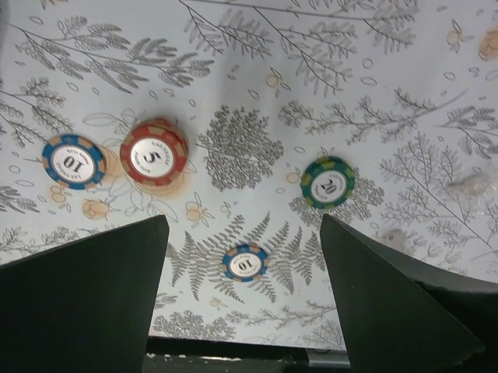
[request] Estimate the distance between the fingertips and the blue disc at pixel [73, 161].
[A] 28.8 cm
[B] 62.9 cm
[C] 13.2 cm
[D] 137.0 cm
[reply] [C] 13.2 cm
